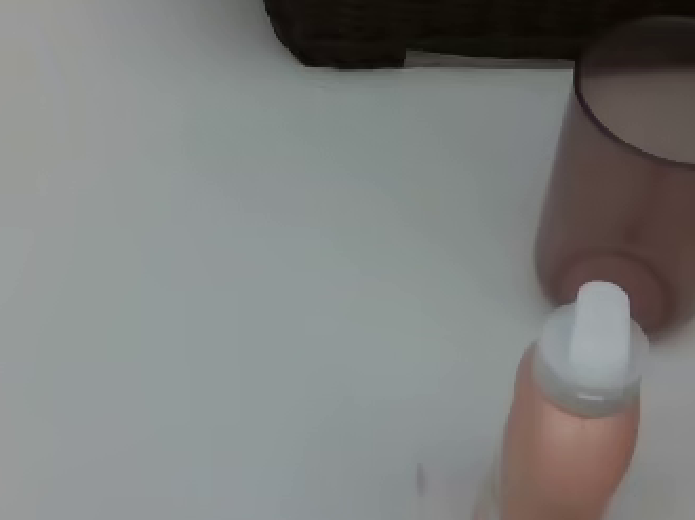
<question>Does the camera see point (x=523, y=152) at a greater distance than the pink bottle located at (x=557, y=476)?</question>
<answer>Yes</answer>
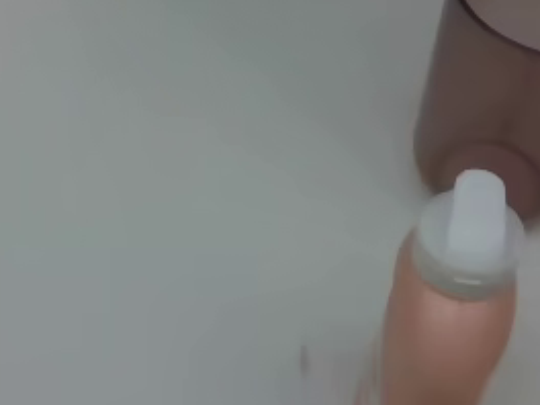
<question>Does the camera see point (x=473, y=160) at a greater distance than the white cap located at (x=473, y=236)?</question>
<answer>Yes</answer>
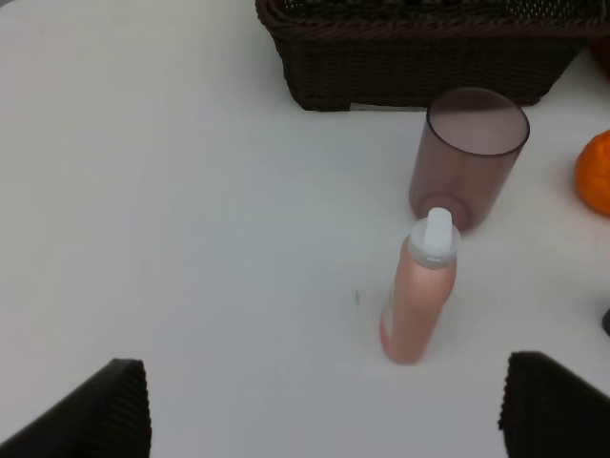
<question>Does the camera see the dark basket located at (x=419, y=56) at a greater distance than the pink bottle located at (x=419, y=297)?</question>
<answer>Yes</answer>
